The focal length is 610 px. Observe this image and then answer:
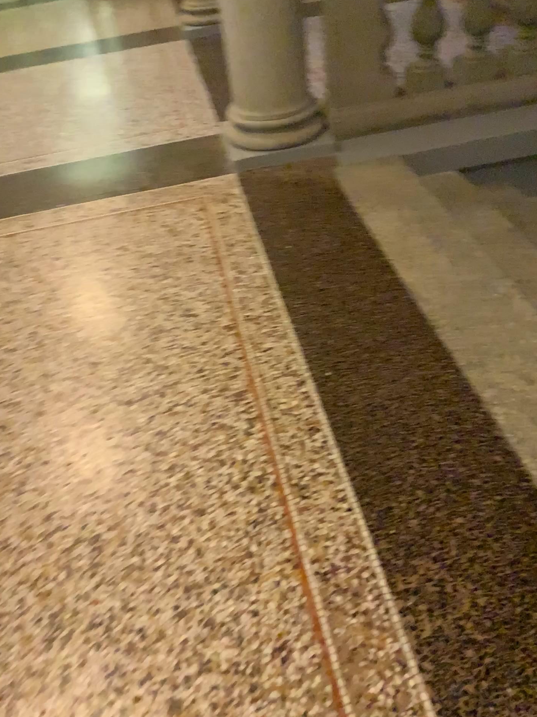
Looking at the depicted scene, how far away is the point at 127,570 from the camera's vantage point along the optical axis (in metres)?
1.52

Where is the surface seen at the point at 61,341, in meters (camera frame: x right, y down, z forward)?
(-0.77, -0.06, 2.26)

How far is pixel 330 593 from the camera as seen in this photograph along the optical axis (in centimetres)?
142

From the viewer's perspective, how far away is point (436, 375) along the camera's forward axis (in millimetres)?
1891

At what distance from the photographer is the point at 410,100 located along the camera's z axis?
10.6 feet

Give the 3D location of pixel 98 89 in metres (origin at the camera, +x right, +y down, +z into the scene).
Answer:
(-1.29, -2.04, 4.58)

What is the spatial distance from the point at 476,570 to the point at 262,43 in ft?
8.11

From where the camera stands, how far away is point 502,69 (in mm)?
3248

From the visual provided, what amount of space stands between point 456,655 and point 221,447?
0.82 meters

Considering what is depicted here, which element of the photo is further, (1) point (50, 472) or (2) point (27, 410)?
(2) point (27, 410)

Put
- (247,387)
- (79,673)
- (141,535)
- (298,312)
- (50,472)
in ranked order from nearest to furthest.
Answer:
(79,673) < (141,535) < (50,472) < (247,387) < (298,312)

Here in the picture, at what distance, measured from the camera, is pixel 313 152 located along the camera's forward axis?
3184 mm

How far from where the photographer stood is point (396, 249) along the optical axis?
2453mm

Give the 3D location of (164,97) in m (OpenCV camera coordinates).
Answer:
(-0.73, -1.84, 4.26)

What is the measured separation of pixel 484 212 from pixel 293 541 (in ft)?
6.57

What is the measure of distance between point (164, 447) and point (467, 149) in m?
2.36

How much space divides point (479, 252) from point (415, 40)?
1503mm

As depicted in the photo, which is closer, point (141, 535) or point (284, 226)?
point (141, 535)

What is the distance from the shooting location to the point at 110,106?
13.9 feet

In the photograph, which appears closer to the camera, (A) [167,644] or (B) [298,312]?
(A) [167,644]

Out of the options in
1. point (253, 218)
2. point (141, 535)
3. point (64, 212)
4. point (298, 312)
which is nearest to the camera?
point (141, 535)

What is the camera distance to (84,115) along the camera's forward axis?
416 cm

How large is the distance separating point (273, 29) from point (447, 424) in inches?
82.2
